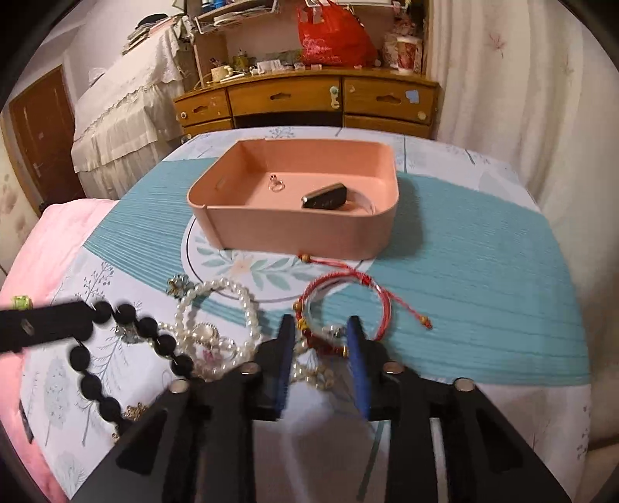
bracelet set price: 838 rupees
Tell me how far into the scene the spot at (344, 77) sits, measured from the camera. Use centimeters. Answer in a sentence.
The spot at (344, 77) sits about 71 centimeters away.
How far is the spot at (208, 108) from where the picture was taken (centimeters)? Answer in a sentence.
The camera is 94 centimeters from the spot at (208, 108).
Estimate how far from the lens the spot at (469, 394) is. Use centimeters. Answer in a sentence.
It's 6 centimeters away.
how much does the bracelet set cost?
the bracelet set costs 838 rupees.
How far is it from the pink plastic tray seen at (294, 232) over to the spot at (208, 108) (centimeters)? Tell me briefly.
Somewhere around 122 centimeters.
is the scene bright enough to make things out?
yes, the scene is lit well enough to see the things on the table clearly.
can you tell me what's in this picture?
a gripper is reaching over a table with beaded jewelry and a pink tray on it, with a wooden dresser and a curtain in the background.
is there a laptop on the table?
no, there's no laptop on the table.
